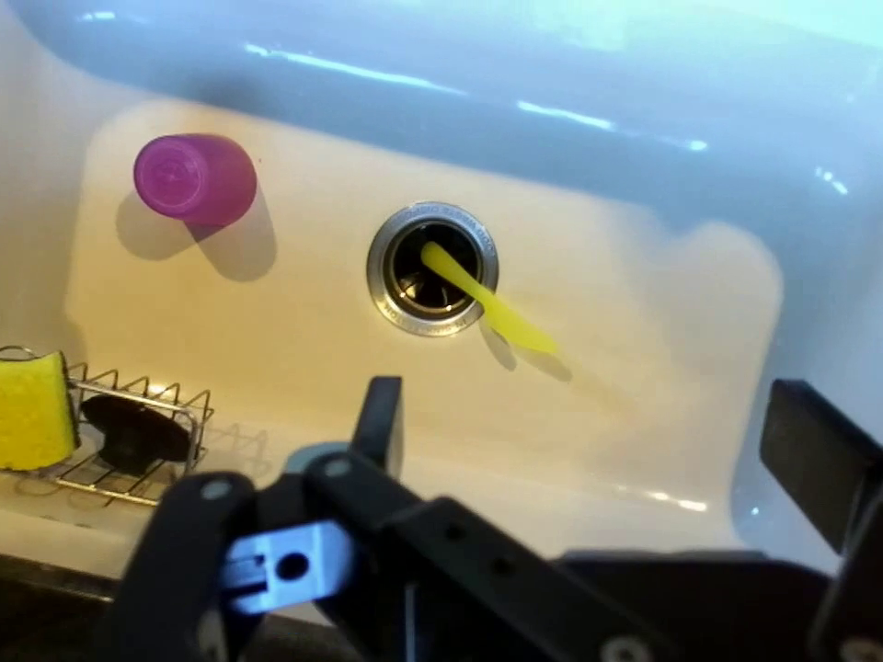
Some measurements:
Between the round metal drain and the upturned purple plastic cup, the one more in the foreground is the upturned purple plastic cup.
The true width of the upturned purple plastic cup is 9.8 centimetres.
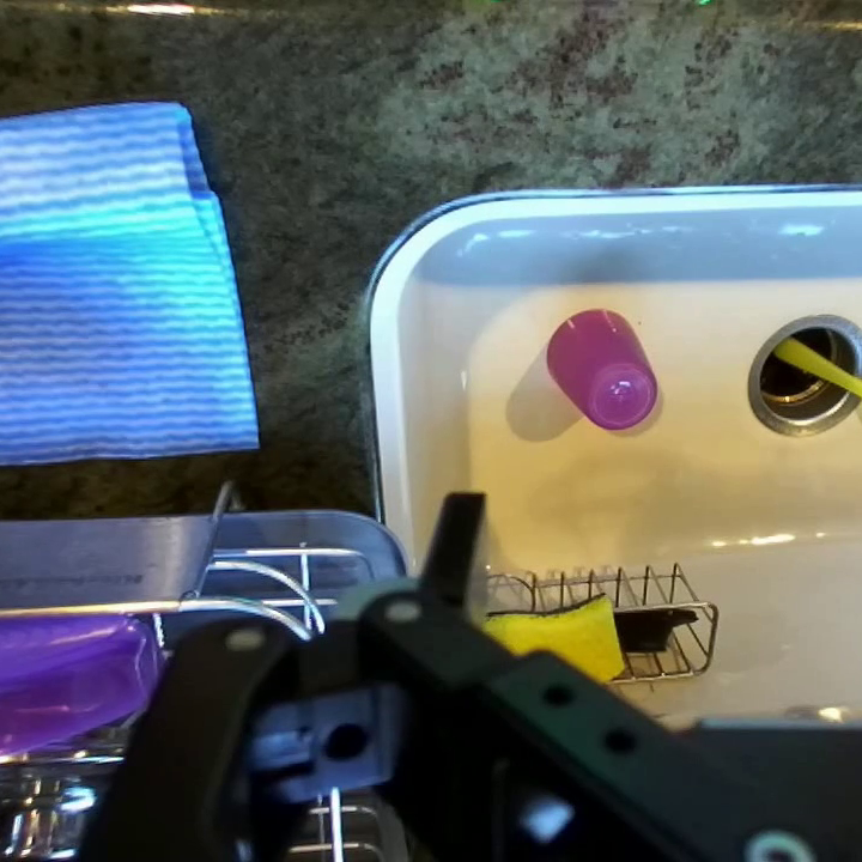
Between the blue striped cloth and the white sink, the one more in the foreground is the blue striped cloth.
